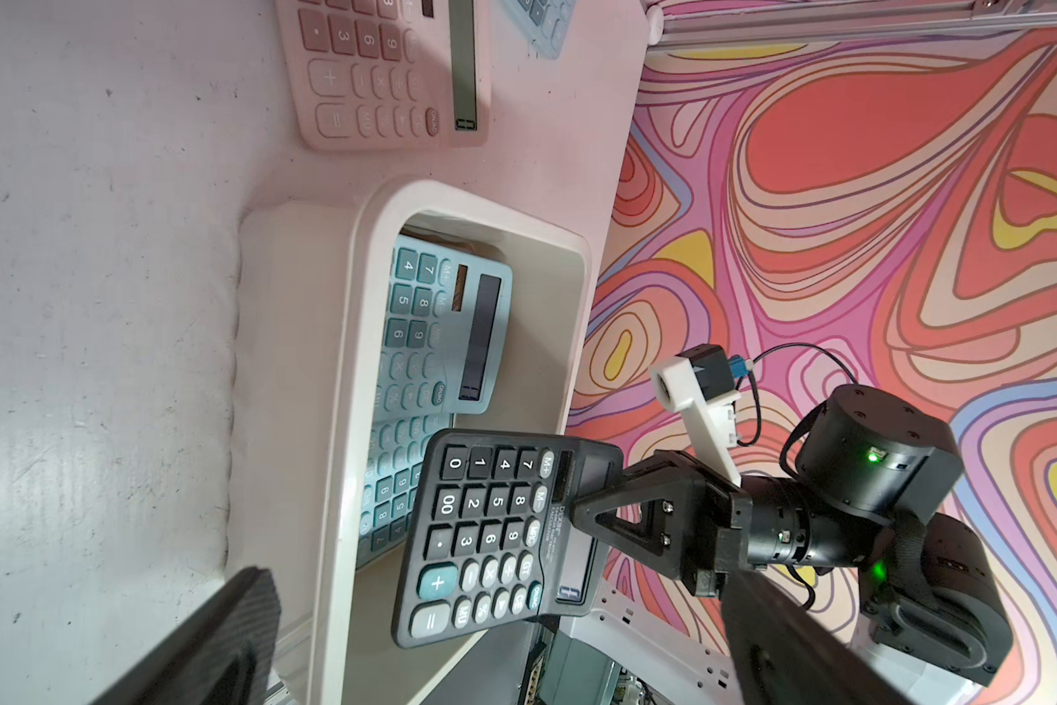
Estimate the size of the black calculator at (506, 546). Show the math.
Actual span ≈ 12.4 cm
Endpoints: (492, 626), (527, 433)
Span in pixels = √((527 - 492)² + (626 - 433)²) = 196 px
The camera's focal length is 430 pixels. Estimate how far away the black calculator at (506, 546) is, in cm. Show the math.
Distance = focal length · actual span / span in pixels = 430 · 12.4 / 196 = 27.2 cm
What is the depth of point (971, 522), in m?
0.556
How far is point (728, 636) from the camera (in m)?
0.084
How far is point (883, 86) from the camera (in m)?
0.592
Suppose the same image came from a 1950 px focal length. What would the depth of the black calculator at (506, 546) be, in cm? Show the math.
Distance = focal length · actual span / span in pixels = 1950 · 12.4 / 196 = 123.4 cm
